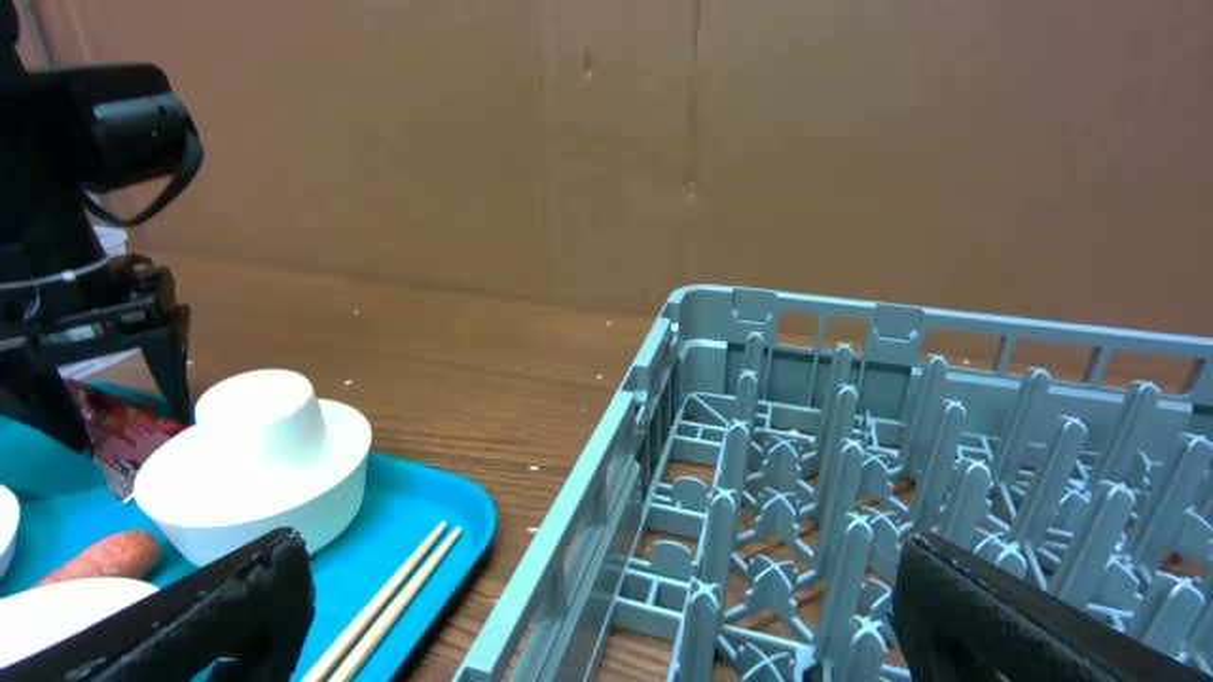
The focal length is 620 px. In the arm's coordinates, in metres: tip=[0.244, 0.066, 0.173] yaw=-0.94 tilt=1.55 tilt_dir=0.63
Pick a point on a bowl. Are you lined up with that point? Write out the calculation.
Bowl: at (258, 472)
Going straight down, the gripper lands: below the image
Offset right in the image ≈ -0.180 m
Offset up in the image ≈ 0.184 m
Image right, in the arm's axes = (cos(yaw), sin(yaw)) = (cos(-0.94), sin(-0.94)) = (0.590, -0.808)
Image up, in the arm's axes = (-sin(yaw), cos(yaw)) = (0.808, 0.590)
Move = offset right × image right + offset up × image up = -0.180 × (0.590, -0.808) + 0.184 × (0.808, 0.590) = (0.042, 0.254) m
New position = tip + move = (0.244, 0.066) + (0.042, 0.254) = (0.286, 0.320) m
Length of the move = √(0.042² + 0.254²) = 0.257 m
Lined up (within 0.02 m)? 0.257 ≥ 0.02, so no
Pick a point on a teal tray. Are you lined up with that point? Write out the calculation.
Teal tray: at (419, 495)
Going straight down, the gripper lands: below the image
Offset right in the image ≈ -0.116 m
Offset up in the image ≈ 0.233 m
Image right, in the arm's axes = (cos(yaw), sin(yaw)) = (cos(-0.94), sin(-0.94)) = (0.590, -0.808)
Image up, in the arm's axes = (-sin(yaw), cos(yaw)) = (0.808, 0.590)
Move = offset right × image right + offset up × image up = -0.116 × (0.590, -0.808) + 0.233 × (0.808, 0.590) = (0.120, 0.231) m
New position = tip + move = (0.244, 0.066) + (0.120, 0.231) = (0.364, 0.297) m
Length of the move = √(0.120² + 0.231²) = 0.260 m
Lined up (within 0.02 m)? 0.260 ≥ 0.02, so no
